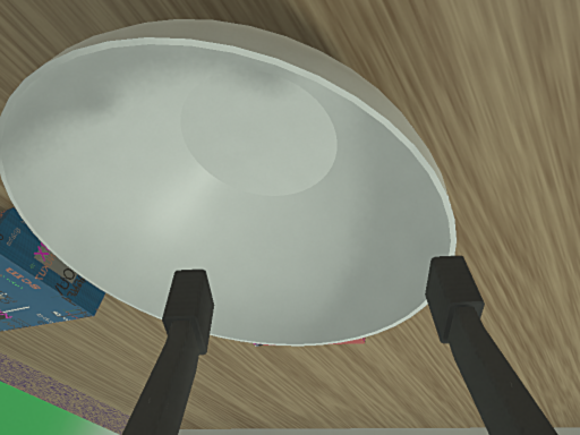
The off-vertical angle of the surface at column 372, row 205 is 46 degrees.
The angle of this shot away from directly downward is 51 degrees.
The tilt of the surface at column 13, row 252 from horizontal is 90 degrees.
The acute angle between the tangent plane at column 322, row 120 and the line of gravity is 89 degrees.
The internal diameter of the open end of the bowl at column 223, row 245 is 219 millimeters.
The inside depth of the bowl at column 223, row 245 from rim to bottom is 82 millimeters.
